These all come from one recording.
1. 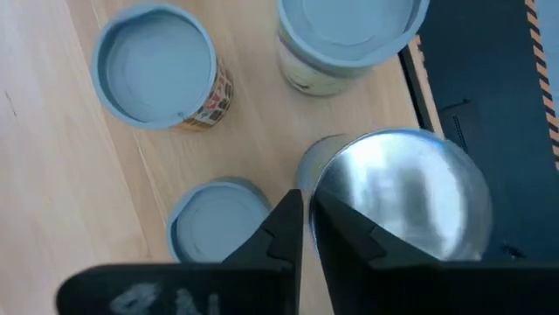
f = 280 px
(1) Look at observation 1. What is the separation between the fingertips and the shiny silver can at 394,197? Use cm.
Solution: about 3 cm
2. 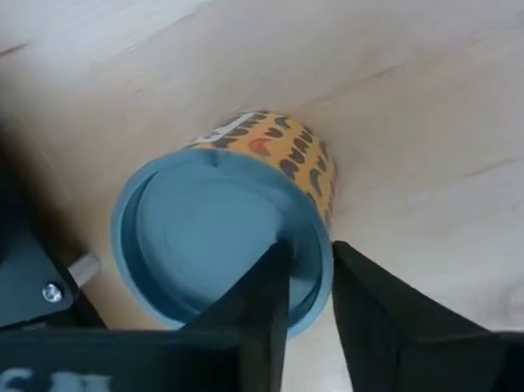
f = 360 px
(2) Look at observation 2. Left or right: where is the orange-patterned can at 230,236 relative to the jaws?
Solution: left
